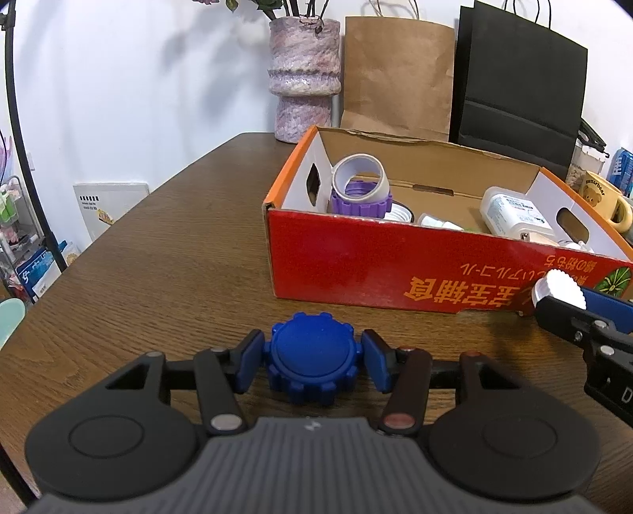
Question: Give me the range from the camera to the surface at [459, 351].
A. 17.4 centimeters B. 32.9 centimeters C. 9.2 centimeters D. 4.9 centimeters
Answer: A

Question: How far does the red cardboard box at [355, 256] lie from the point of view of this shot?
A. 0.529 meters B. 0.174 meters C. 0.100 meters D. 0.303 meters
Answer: B

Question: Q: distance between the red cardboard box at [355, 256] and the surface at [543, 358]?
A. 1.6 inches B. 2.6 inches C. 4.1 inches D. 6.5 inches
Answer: D

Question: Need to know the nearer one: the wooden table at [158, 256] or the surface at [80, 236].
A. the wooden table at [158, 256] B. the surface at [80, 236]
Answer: A

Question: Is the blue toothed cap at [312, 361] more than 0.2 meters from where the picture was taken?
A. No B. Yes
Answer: A

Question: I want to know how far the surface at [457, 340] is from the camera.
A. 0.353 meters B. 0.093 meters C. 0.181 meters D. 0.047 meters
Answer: C

